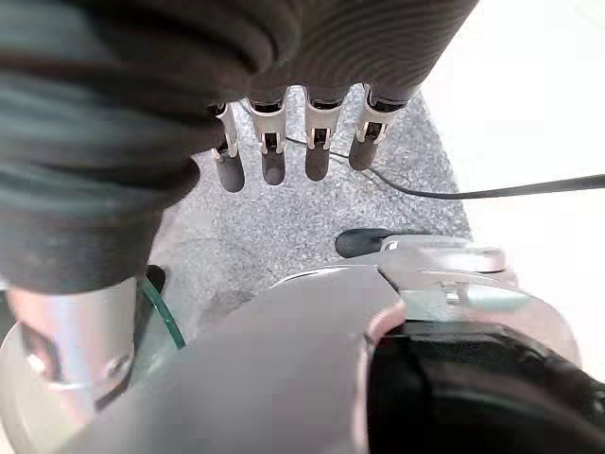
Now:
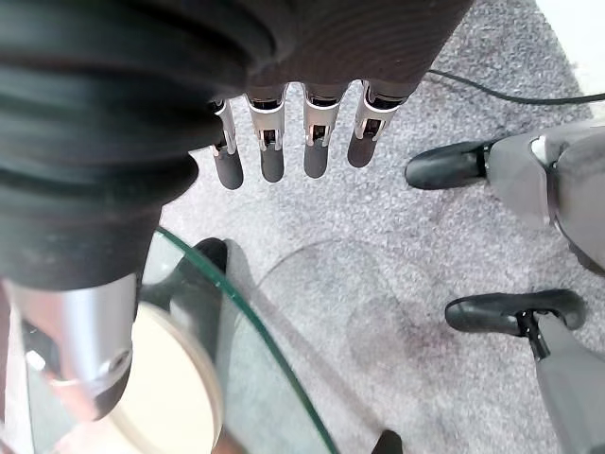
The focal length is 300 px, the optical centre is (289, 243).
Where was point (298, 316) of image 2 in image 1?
hidden
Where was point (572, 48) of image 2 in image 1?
[461, 178]
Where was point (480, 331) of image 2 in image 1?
hidden
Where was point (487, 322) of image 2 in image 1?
hidden
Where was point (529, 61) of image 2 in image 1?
[431, 180]
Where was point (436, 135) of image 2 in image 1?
[360, 217]
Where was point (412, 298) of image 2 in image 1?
hidden
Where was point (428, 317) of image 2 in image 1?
hidden
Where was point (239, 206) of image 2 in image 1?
[187, 236]
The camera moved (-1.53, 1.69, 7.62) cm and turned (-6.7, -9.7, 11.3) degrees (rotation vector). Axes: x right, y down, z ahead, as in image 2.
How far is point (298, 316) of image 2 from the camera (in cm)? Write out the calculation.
In image 1: hidden, so can't triangulate
Depth ≈ 72.9 cm
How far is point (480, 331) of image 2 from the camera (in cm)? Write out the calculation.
In image 1: hidden, so can't triangulate
Depth ≈ 53.9 cm
